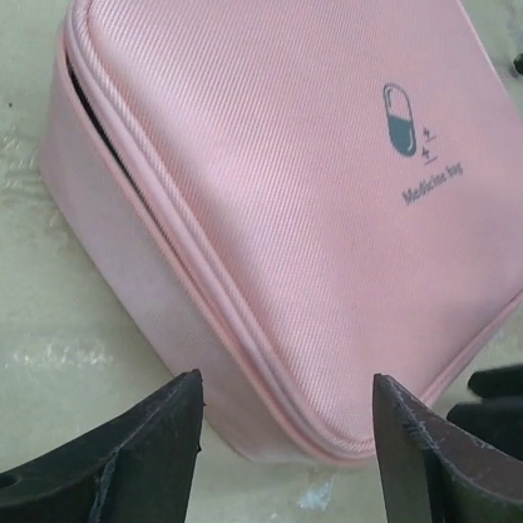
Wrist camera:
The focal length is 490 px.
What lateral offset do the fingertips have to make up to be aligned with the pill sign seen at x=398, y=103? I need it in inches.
2.0 in right
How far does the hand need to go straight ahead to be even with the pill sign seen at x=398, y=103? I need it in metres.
0.154 m
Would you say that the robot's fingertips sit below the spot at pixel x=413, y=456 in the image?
no
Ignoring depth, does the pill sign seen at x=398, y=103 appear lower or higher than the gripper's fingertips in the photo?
higher
